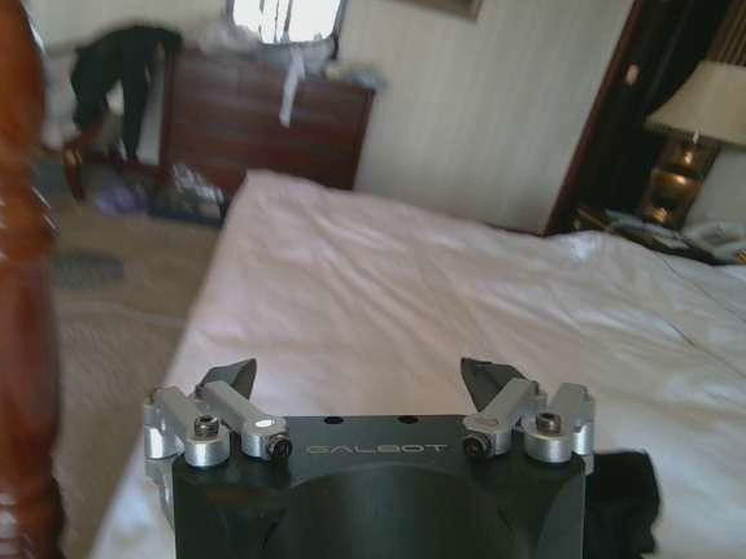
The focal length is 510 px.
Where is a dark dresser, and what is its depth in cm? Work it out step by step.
Location: (225, 131)
Endpoints: (164, 112), (358, 155)
Apparent size = sqrt((358 - 164)**2 + (155 - 112)**2) = 199 px
Physical size ~ 113.7 cm
Depth = focal length * physical size / apparent size = 510 * 113.7 / 199 = 291.4 cm
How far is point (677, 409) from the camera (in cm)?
84.0
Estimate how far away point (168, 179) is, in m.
2.942
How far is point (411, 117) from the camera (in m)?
3.460
